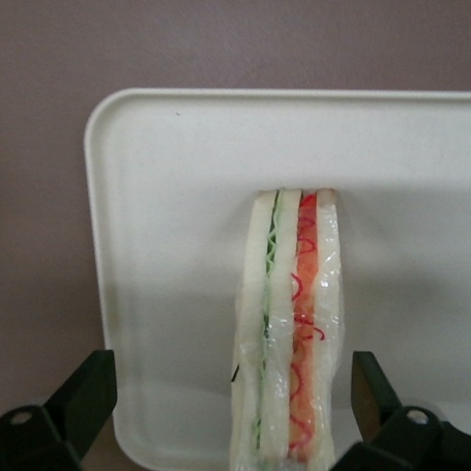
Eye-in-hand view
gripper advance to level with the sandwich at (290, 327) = 0.02 meters
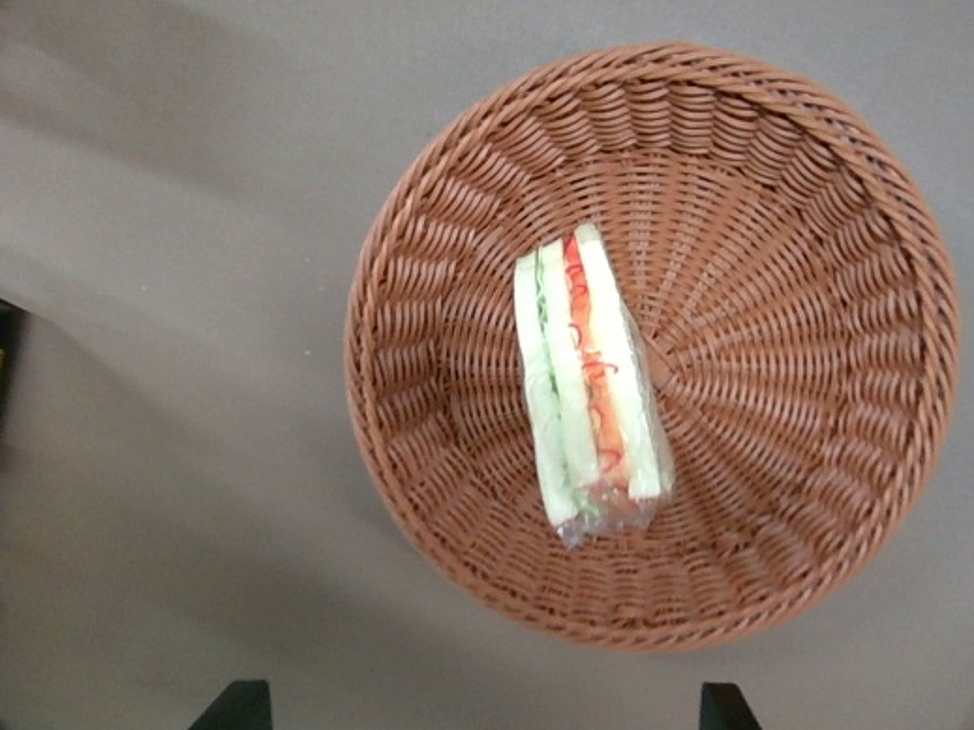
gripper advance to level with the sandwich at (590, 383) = 0.16 meters
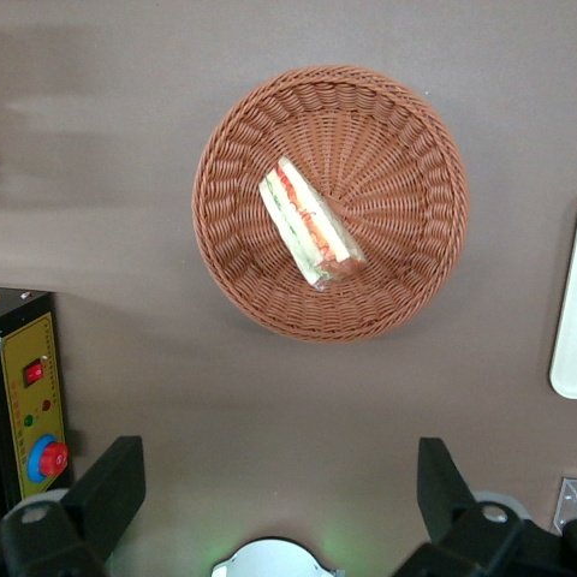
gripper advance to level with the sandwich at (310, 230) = 0.31 meters
